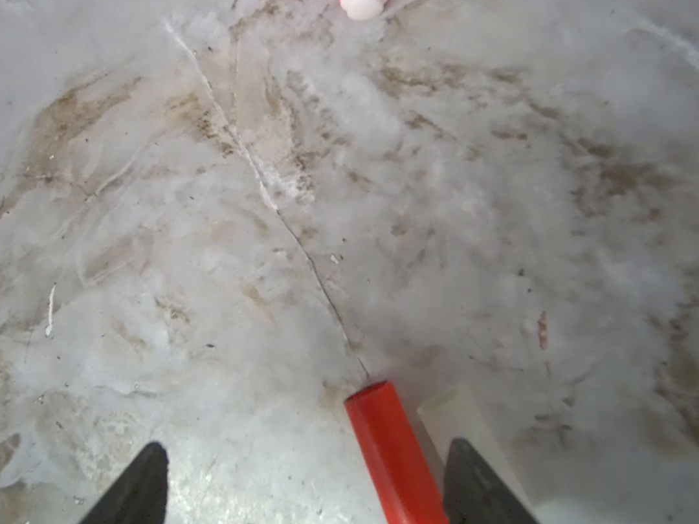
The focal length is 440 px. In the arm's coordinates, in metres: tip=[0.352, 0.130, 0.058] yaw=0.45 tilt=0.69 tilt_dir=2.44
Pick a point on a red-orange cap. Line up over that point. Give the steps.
Red-orange cap: at (396, 466)
Spot straight below the gripper: (344, 425)
Error right in the image ≈ 0.015 m
Error up in the image ≈ -0.007 m
Image right, in the arm's axes = (cos(yaw), sin(yaw)) = (cos(0.45), sin(0.45)) = (0.900, 0.435)
Image up, in the arm's axes = (-sin(yaw), cos(yaw)) = (-0.435, 0.900)
Move = error right * image right + error up * image up = 0.015 * (0.900, 0.435) + (-0.007) * (-0.435, 0.900) = (0.017, 0.000) m
New position = tip + move = (0.352, 0.130) + (0.017, 0.000) = (0.369, 0.130) m
Length of the move = sqrt(0.017^2 + 0.000^2) = 0.017 m
Lined up before the move (within 0.02 m)? 0.017 < 0.02, so yes
